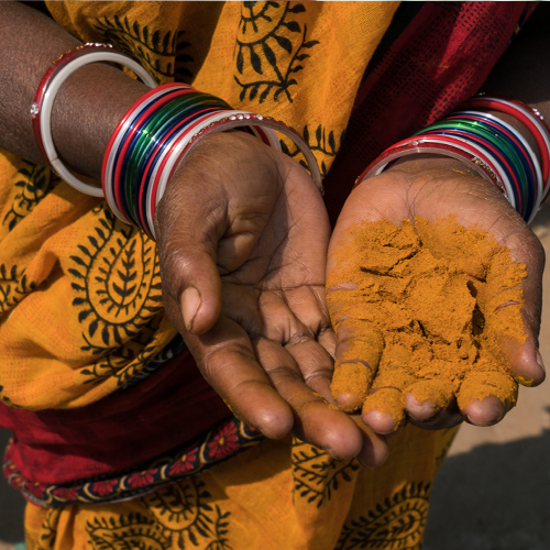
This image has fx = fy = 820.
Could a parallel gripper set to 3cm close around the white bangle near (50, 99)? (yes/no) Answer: No.
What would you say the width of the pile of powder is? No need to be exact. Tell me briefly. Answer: It's about 9cm across.
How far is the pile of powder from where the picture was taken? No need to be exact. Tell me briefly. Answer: I'd say 38cm.
